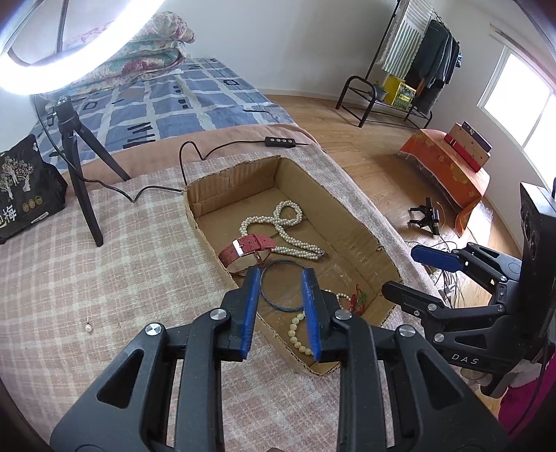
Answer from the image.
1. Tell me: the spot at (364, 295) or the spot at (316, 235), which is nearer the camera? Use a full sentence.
Between the spot at (364, 295) and the spot at (316, 235), the one that comes first in depth is the spot at (364, 295).
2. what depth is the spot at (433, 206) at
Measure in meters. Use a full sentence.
The z-distance from the camera to the spot at (433, 206) is 1.117 m.
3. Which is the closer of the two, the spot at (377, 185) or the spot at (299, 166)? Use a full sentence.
In this photo, of the spot at (377, 185) and the spot at (299, 166), the one closer to the camera is the spot at (299, 166).
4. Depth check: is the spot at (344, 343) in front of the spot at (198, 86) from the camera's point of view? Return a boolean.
true
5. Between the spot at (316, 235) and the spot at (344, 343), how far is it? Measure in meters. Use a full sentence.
The 3D distance between the spot at (344, 343) and the spot at (316, 235) comes to 0.250 m.
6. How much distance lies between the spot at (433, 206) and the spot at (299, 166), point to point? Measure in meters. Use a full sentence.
In the real scene, the spot at (433, 206) and the spot at (299, 166) are separated by 1.256 m, point to point.
